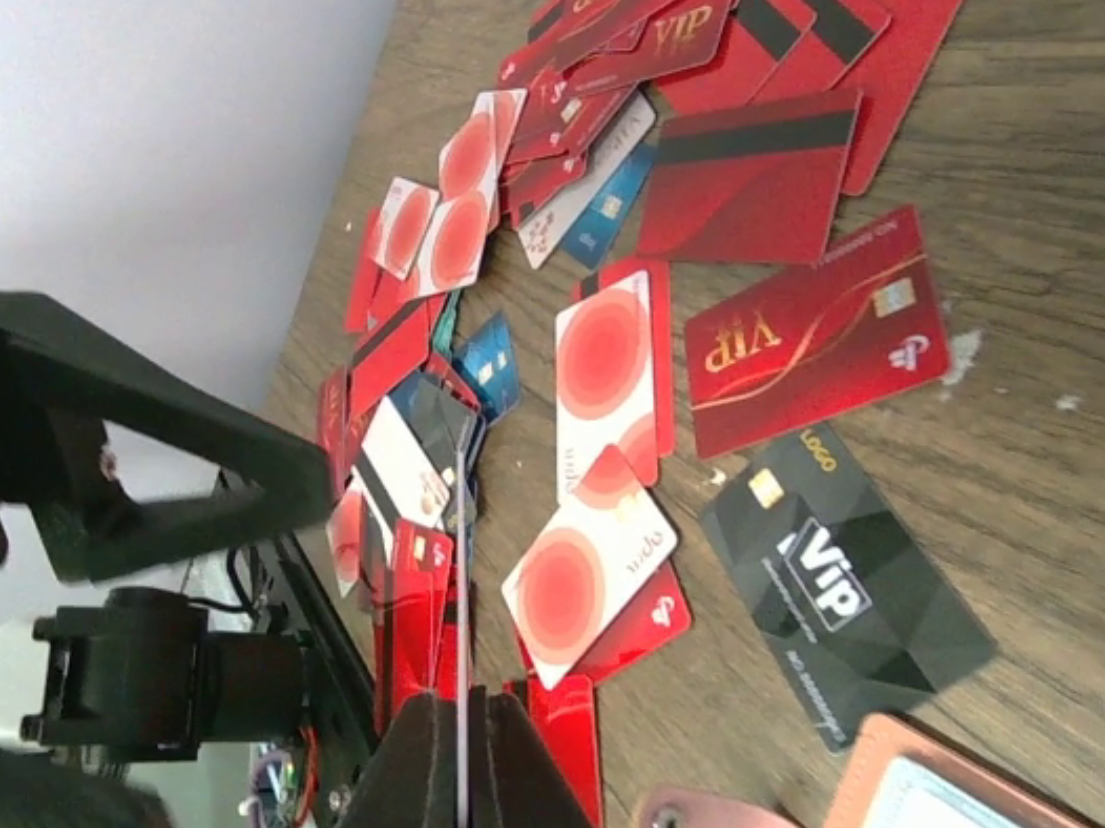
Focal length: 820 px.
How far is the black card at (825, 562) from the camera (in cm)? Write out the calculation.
Physical size ≈ 8.3 cm
Edge pixels: (758, 456), (916, 704)
Size in pixels = √((916 - 758)² + (704 - 456)²) = 294 px
Depth = focal length × physical size / size in pixels = 820 × 8.3 / 294 = 23.1 cm
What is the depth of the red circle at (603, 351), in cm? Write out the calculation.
Physical size ≈ 5.2 cm
Edge pixels: (573, 412), (631, 295)
Size in pixels = √((631 - 573)² + (412 - 295)²) = 131 px
Depth = focal length × physical size / size in pixels = 820 × 5.2 / 131 = 32.5 cm
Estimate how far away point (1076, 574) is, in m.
0.182
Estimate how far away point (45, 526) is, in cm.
18.2
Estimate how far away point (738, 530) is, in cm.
26.1
